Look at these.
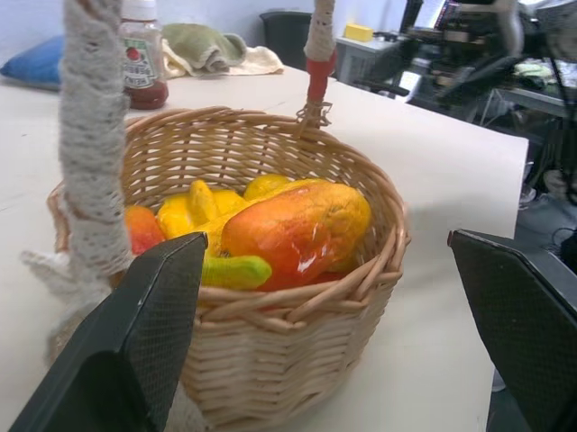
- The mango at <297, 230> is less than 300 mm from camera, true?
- Yes.
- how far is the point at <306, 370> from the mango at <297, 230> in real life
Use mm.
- Around 70 mm.
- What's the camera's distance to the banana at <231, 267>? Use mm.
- It's roughly 157 mm from the lens.
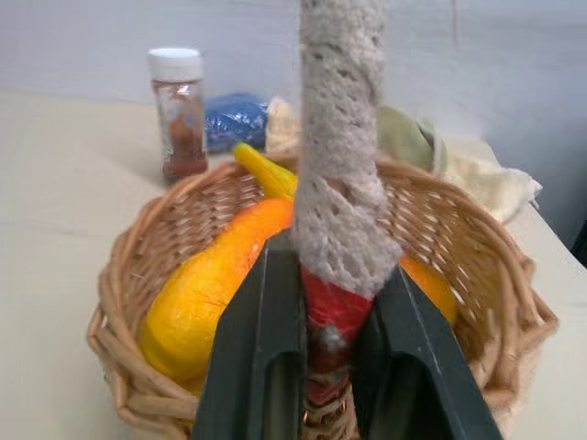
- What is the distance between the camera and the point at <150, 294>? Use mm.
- It's roughly 191 mm from the lens.
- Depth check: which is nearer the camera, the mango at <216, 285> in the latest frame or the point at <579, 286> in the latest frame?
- It looks like the mango at <216, 285> in the latest frame is nearer.
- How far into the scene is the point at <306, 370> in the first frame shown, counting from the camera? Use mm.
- Around 172 mm.
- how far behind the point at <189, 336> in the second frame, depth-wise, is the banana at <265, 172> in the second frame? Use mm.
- About 86 mm.
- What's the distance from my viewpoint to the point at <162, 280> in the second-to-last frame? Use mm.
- Its depth is about 72 mm.
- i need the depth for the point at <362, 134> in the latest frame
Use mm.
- Approximately 62 mm.
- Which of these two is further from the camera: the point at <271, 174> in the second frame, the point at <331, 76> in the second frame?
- The point at <271, 174> in the second frame, by depth.
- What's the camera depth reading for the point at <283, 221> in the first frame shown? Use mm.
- That's 189 mm.
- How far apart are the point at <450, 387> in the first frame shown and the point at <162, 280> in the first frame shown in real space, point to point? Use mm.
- My estimate is 228 mm.
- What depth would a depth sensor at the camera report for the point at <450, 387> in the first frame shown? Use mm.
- 230 mm or so.
